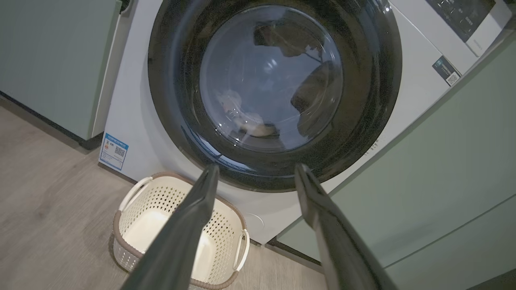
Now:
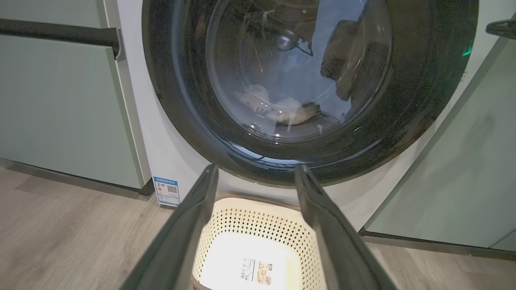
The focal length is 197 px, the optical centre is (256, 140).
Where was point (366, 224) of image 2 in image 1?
[278, 235]
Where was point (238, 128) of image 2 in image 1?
[207, 120]
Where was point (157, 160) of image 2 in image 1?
[117, 120]
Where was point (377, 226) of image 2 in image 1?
[286, 240]
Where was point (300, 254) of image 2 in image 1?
[218, 245]
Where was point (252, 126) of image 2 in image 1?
[220, 124]
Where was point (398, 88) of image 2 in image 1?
[332, 138]
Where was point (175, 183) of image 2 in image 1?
[126, 147]
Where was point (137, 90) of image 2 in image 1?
[129, 52]
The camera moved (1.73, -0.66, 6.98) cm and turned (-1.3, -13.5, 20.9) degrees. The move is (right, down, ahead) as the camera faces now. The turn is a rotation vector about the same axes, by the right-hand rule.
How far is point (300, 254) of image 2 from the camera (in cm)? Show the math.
Match in image 1: (218, 245)
Lens distortion: small
Corrected for the turn = (218, 245) rotated by (1.3, 13.5, -20.9) degrees = (303, 238)
Parallax in y = 238 - 254 = -16 px
Pixels from centre = 238 - 140 = 98 px
Depth = (focal length * move down - pixels from centre * move ahead) / parallax = (197 * (-0.66) - 98 * 6.98) / (-16) = (-130.02 - 684.04) / (-16) = -814.06 / (-16) = 50.9 cm
